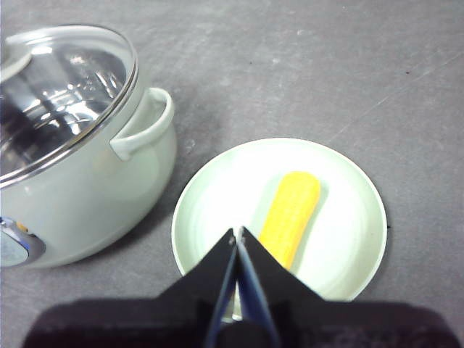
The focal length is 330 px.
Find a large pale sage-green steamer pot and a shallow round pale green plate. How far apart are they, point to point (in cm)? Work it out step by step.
Large pale sage-green steamer pot: at (87, 188), depth ≈ 26.7 cm
Shallow round pale green plate: at (349, 239), depth ≈ 30.6 cm
Offset in the image plane ≈ 23.1 cm
Depth offset = 30.6 − 26.7 = 3.9 cm
Distance = √(offset in the image plane² + depth offset²) = √(23.1² + 3.9²) = 23.4 cm
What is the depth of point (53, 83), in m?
0.40
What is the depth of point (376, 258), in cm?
27.2
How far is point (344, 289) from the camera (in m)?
0.27
